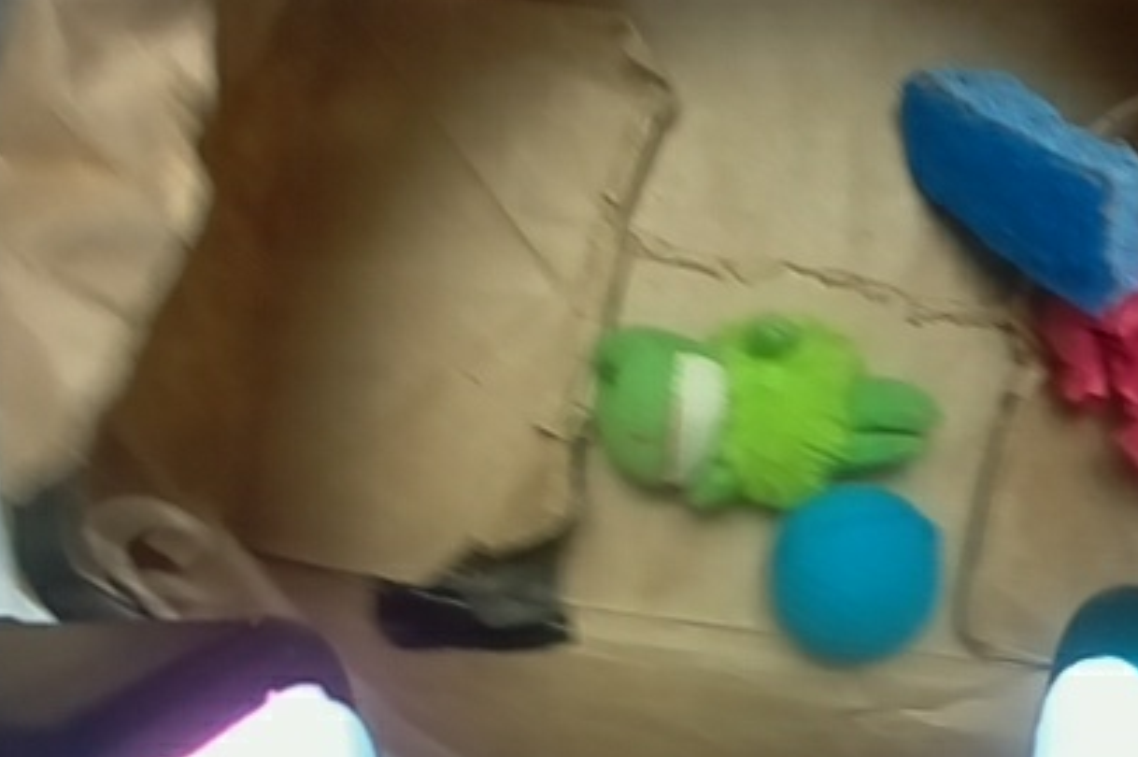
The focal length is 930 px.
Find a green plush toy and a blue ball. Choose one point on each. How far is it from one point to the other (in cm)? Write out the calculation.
Green plush toy: at (761, 410), depth: about 20.8 cm
Blue ball: at (853, 564), depth: about 20.7 cm
Difference across the image: about 4.0 cm
Depth difference = 20.8 - 20.7 = 0.1 cm
Straight-line distance = sqrt(difference across the image^2 + depth difference^2) = sqrt(4.0^2 + 0.1^2) = 4.0 cm
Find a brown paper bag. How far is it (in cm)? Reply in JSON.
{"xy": [332, 158], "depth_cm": 24.1}
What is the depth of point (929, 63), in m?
0.238
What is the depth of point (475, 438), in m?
0.233
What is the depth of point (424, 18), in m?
0.239
